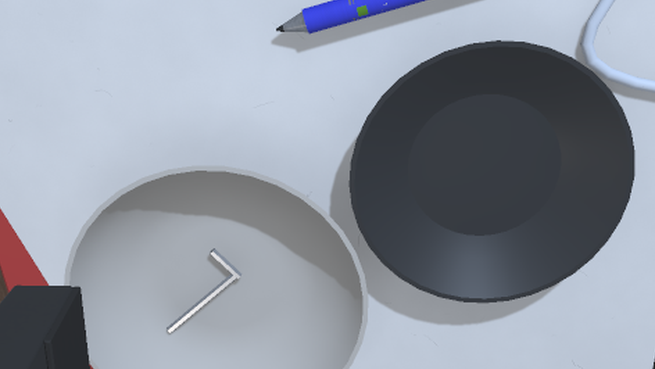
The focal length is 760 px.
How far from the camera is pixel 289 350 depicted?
1.564ft

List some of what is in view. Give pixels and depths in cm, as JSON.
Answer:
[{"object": "plate", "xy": [491, 171], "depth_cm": 43.8}, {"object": "bowl", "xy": [244, 328], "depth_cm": 48.0}, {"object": "hex key", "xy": [211, 293], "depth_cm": 46.4}]

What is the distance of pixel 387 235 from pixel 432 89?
8.8cm

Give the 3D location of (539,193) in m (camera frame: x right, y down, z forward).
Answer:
(0.122, 0.005, 0.443)

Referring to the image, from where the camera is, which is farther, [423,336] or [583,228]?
[423,336]

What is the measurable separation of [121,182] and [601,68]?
278 mm

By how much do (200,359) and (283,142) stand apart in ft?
0.50

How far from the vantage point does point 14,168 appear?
44.4cm

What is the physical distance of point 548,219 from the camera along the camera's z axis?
1.463 ft

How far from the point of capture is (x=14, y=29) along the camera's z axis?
16.23 inches

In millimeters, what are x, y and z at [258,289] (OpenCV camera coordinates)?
(-42, 64, 469)

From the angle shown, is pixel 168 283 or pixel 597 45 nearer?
pixel 597 45

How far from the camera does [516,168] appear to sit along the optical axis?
437 mm

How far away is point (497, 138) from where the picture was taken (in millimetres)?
430

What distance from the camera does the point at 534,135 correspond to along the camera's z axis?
0.43 meters

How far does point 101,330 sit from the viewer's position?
1.499ft

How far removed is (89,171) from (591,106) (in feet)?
0.93
